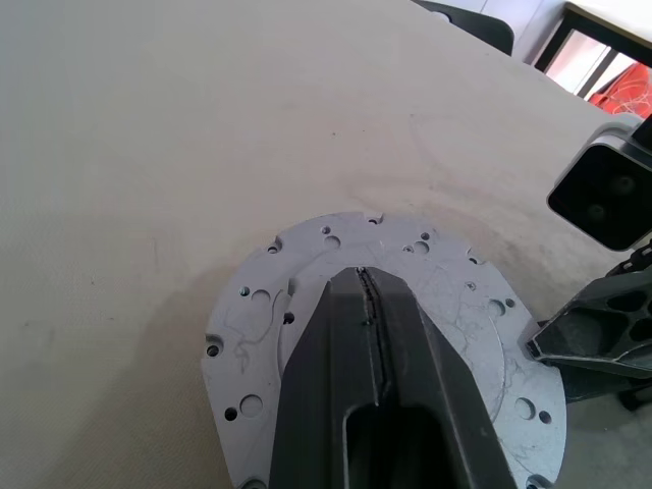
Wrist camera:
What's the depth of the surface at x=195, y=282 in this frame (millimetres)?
About 139 millimetres from the camera.
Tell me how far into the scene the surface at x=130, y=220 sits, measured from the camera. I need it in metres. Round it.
I'd say 0.15 metres.
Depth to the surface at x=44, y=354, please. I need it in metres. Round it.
I'd estimate 0.11 metres.
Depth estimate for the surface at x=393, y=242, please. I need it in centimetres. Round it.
Roughly 13 centimetres from the viewpoint.
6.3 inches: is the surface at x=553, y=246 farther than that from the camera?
yes
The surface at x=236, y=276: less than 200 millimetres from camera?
yes
